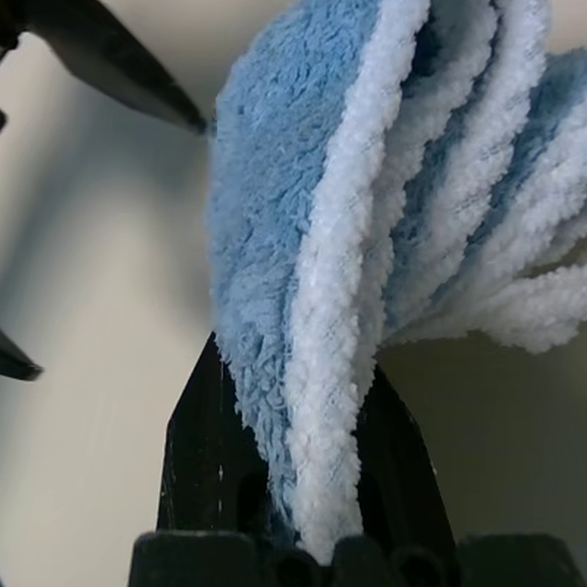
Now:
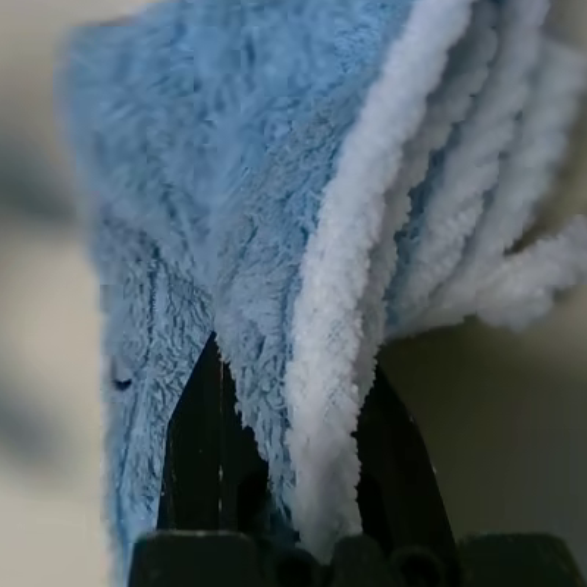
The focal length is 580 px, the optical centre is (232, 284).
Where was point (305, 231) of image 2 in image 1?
moved
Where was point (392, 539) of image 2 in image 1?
on the gripper
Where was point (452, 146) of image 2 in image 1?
moved
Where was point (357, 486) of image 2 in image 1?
on the gripper
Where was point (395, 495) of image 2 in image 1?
on the gripper
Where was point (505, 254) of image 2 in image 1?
moved
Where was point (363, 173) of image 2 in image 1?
moved
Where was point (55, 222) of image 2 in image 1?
hidden
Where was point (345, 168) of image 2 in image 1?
moved
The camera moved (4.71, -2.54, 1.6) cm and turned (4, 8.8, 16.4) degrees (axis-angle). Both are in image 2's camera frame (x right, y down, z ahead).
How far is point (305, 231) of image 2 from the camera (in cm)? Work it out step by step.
In image 1: it moved, so can't triangulate
Depth ~ 8.9 cm
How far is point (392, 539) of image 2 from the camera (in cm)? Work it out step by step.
In image 1: it moves with the camera, so can't triangulate
Depth ~ 7.2 cm
